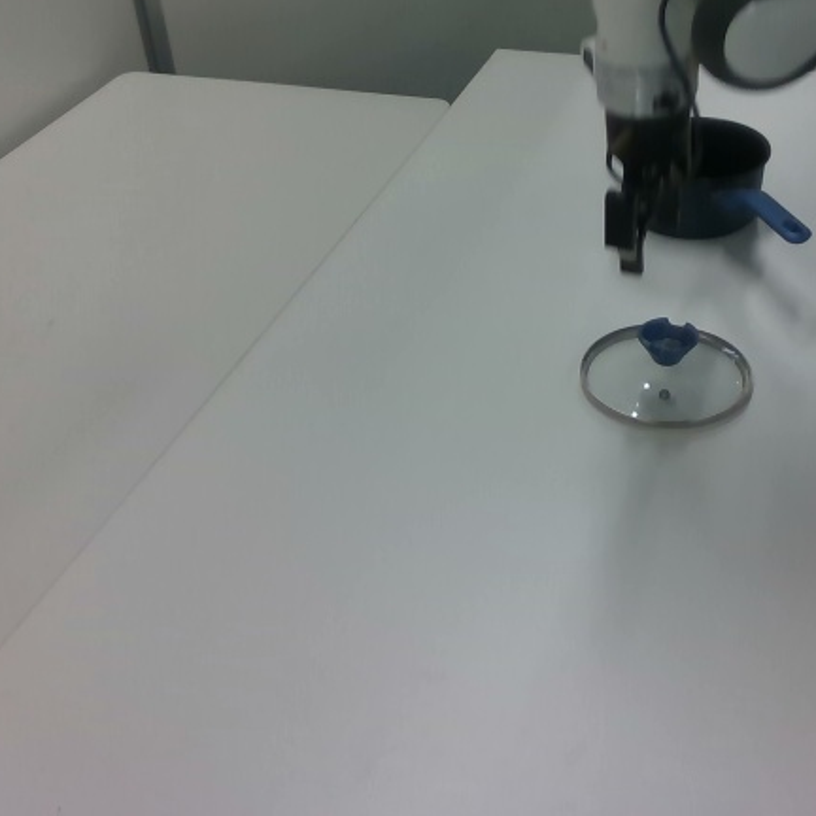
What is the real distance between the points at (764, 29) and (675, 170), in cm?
25.2
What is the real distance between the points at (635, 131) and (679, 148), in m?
0.04
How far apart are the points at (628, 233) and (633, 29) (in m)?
0.18
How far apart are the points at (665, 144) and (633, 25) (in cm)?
12.0
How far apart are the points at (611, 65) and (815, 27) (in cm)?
18.7
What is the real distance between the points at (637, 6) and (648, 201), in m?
0.19
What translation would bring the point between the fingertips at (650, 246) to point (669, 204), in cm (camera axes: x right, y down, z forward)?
2.1, -4.2, 1.1
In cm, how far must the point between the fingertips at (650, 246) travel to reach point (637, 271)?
5.1
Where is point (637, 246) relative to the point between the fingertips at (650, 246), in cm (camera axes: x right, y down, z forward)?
-2.5, 0.7, -6.6
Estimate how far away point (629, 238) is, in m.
1.04
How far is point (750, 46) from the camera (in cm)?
84.0
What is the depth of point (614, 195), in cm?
102.5
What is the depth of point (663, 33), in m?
0.94
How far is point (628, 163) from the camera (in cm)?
103.2
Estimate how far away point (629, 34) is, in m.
0.94
